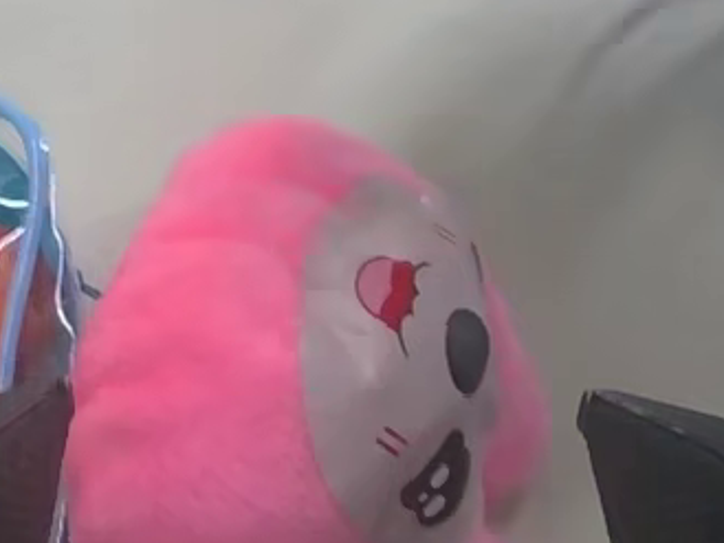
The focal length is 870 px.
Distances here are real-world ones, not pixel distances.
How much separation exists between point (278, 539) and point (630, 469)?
1.66 inches

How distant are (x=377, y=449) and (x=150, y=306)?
1.47 inches

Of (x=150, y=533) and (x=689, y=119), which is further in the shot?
(x=689, y=119)

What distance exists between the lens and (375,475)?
111 millimetres

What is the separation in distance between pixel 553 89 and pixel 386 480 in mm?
169

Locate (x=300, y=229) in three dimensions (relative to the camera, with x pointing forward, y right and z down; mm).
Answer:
(130, -9, -6)

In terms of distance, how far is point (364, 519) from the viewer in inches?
4.34

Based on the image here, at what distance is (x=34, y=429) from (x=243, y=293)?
0.138 feet

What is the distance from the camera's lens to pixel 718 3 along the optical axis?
11.75 inches

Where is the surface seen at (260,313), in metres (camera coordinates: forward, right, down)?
(0.117, -0.014, 0.006)

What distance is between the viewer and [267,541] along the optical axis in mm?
104

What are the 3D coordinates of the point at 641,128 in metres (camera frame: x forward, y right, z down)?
(0.248, 0.075, -0.038)

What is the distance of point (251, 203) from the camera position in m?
0.132

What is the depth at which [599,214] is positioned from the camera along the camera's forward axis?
22.1 centimetres

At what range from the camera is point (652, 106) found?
10.05 inches

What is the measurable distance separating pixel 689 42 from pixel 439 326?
0.631ft

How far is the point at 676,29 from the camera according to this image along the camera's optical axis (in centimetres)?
28.4

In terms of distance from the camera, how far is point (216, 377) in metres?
0.112

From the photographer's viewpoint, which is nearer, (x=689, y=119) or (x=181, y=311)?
(x=181, y=311)
